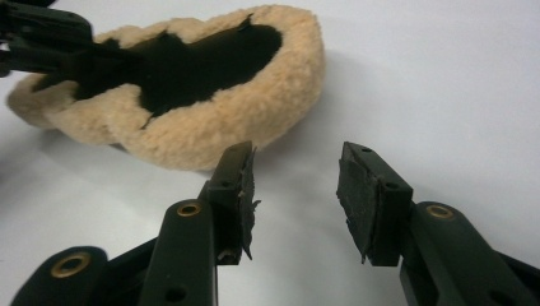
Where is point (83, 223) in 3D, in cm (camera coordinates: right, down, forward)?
(-12.5, 4.8, 18.5)

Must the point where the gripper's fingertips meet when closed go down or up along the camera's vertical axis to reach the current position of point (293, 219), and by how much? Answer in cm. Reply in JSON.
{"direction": "down", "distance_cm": 3.0}

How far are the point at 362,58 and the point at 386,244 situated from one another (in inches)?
6.12

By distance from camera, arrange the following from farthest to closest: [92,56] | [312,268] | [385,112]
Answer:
[92,56] > [385,112] > [312,268]

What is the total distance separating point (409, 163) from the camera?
149mm

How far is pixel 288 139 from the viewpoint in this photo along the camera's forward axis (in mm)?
177

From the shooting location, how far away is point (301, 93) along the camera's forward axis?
5.64 inches

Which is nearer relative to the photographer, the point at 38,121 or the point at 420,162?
the point at 420,162

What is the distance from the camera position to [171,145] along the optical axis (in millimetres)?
140

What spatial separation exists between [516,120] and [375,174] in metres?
0.12

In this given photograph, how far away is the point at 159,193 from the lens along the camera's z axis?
18.2 cm

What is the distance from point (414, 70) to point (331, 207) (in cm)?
10.7

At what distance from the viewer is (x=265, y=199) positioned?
0.16 metres

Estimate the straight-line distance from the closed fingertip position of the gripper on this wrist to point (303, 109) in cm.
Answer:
4.8

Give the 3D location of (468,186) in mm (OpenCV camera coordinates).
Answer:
(98, 17, 136)

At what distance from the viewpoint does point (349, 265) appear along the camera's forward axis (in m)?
0.13

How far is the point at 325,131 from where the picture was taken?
17.3cm

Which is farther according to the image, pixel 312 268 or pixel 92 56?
pixel 92 56

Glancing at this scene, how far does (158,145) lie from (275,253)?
0.08 m

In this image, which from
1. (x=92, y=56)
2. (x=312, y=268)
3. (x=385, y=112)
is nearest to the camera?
(x=312, y=268)

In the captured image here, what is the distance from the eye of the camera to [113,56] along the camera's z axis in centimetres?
19.9

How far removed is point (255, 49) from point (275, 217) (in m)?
0.10

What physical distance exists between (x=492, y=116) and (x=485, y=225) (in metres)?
0.06

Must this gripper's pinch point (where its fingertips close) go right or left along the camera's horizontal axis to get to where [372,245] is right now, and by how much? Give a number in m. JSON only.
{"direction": "right", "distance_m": 0.020}

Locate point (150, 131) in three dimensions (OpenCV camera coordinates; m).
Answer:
(-0.062, -0.011, 0.145)

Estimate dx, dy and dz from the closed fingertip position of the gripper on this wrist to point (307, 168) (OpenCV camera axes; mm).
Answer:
(14, 3, 51)

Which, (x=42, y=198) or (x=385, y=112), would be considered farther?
(x=42, y=198)
